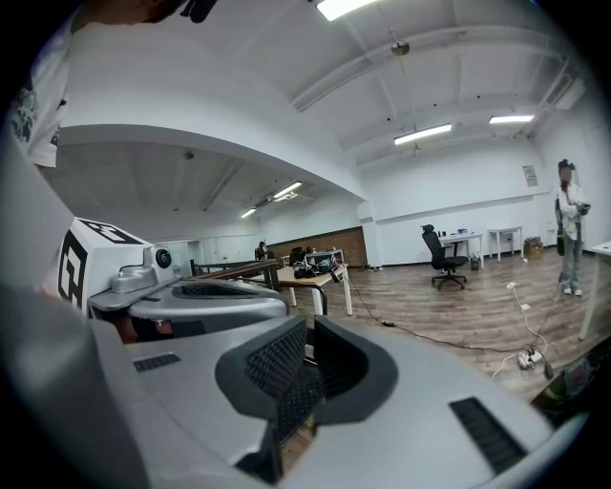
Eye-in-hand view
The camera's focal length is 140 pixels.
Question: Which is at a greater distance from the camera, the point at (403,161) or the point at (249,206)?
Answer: The point at (249,206).

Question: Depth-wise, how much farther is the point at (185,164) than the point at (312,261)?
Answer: About 103 cm.

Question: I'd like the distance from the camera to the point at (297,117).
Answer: About 199 cm.

